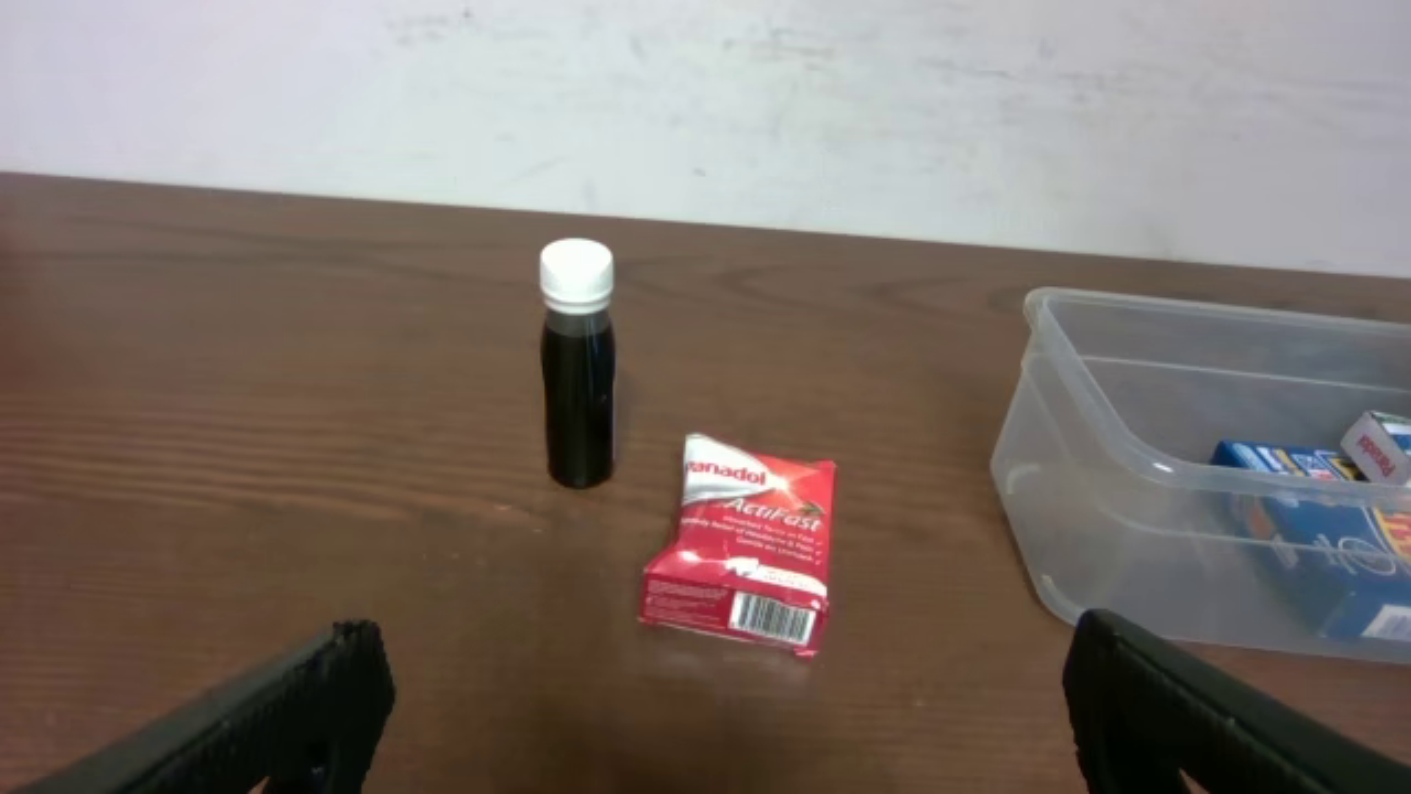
(1) Is the white cap at [576, 261] narrow enough for a parallel gripper with a 5 centimeters stroke? Return a boolean.
Solution: true
(2) Given the container at [1158, 376], is the white cap at [576, 261] left or right of it in the image?
Solution: left
